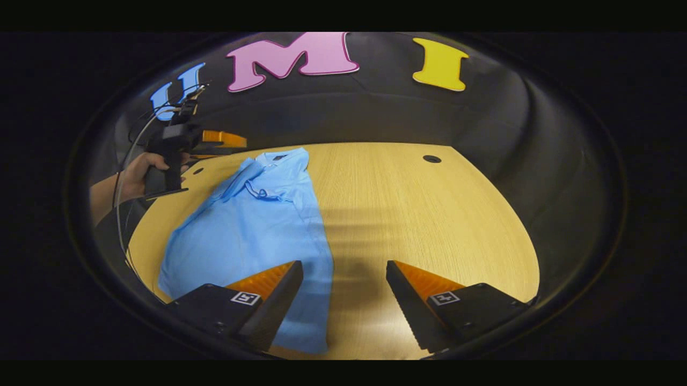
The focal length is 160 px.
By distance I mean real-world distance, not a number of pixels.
| straight-line distance pixel (238,170) to pixel (351,205) | 41.5 cm |
| straight-line distance pixel (439,244) to pixel (242,181) | 47.8 cm |
| straight-line distance pixel (442,296) to pixel (371,318) | 13.9 cm |
| shallower of pixel (229,200) and pixel (442,296) | pixel (442,296) |
